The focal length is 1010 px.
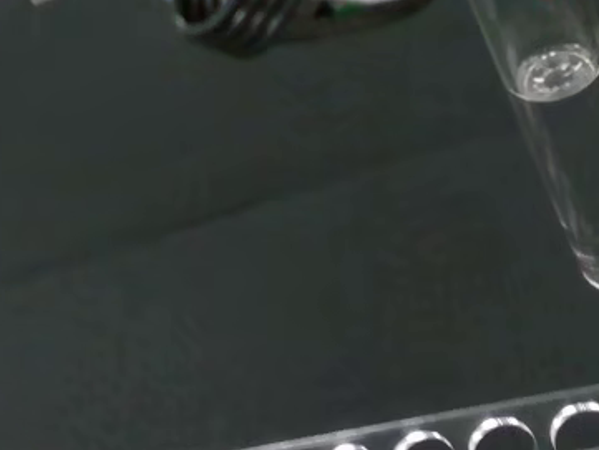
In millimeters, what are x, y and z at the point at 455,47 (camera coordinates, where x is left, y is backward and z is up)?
(-82, -534, 93)

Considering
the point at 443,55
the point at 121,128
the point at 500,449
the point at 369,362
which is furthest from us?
the point at 121,128

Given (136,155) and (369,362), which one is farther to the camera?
(136,155)

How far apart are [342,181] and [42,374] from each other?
0.174 metres

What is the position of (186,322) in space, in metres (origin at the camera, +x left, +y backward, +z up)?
(0.053, -0.476, -0.046)

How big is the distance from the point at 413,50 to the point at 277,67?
8.3 cm

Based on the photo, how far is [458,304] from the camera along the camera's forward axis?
42.3 cm

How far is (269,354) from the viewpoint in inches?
17.47

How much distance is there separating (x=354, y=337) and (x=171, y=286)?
10.8 cm

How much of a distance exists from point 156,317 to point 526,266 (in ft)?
0.578

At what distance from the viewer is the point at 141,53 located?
25.49 inches

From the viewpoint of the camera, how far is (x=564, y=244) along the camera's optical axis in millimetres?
422

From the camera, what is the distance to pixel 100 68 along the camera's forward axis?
2.153 ft

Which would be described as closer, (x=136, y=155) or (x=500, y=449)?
(x=500, y=449)

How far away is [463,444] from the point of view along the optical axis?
323mm

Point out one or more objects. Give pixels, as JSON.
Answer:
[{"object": "test tube", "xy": [574, 141]}]

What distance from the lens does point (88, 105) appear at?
632 millimetres

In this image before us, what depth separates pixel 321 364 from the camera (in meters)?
0.429
